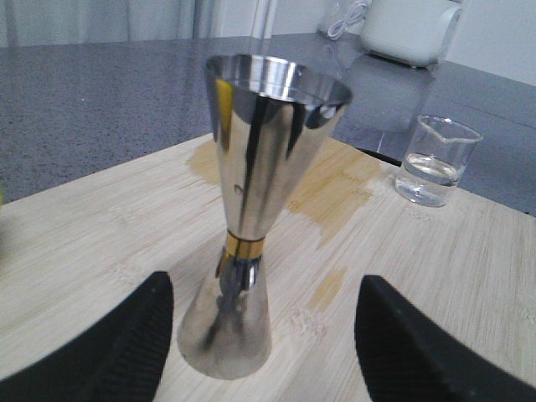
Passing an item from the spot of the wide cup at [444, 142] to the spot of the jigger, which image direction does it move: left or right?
Left
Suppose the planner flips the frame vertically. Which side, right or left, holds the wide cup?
Right
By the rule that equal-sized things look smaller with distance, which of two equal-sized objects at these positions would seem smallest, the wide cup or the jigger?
The wide cup
